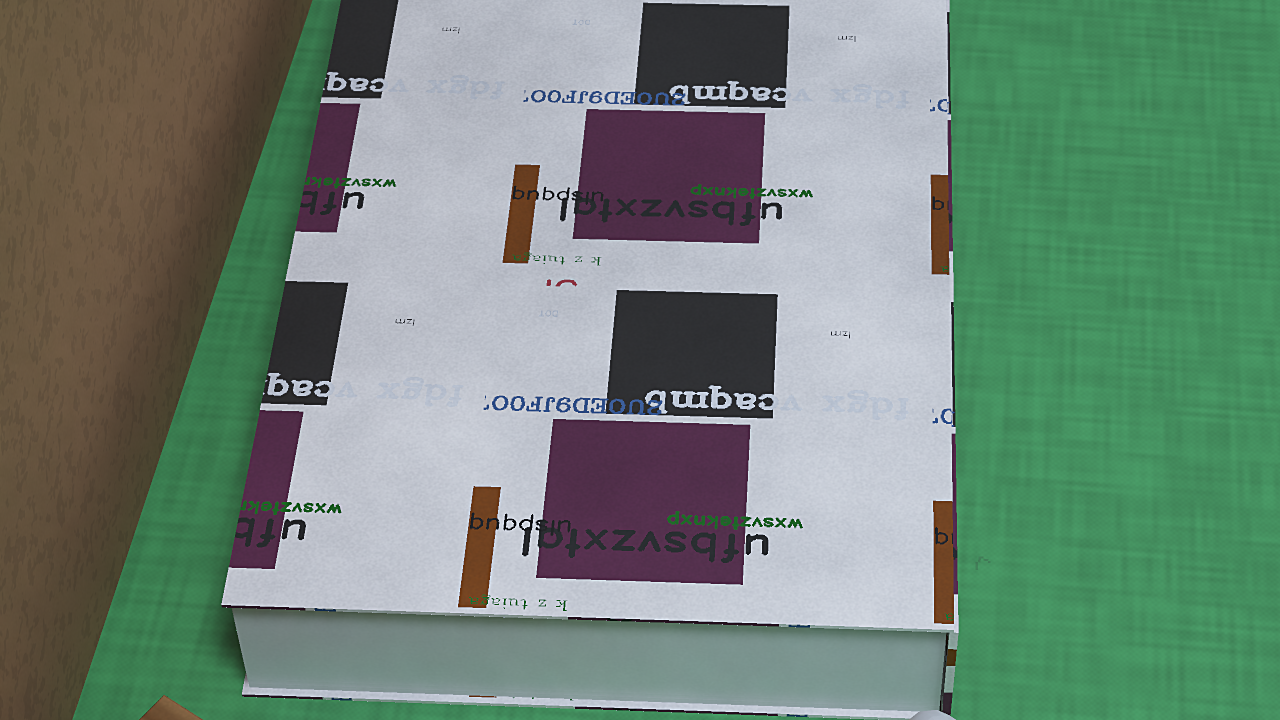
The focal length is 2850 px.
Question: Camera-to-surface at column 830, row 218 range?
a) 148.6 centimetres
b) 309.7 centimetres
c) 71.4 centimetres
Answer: c) 71.4 centimetres

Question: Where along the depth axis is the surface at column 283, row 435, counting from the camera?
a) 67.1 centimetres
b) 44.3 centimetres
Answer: a) 67.1 centimetres

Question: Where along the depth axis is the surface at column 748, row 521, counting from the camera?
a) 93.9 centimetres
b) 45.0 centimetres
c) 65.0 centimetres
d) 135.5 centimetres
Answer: c) 65.0 centimetres

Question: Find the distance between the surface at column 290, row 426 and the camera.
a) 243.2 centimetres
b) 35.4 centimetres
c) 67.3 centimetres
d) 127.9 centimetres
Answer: c) 67.3 centimetres

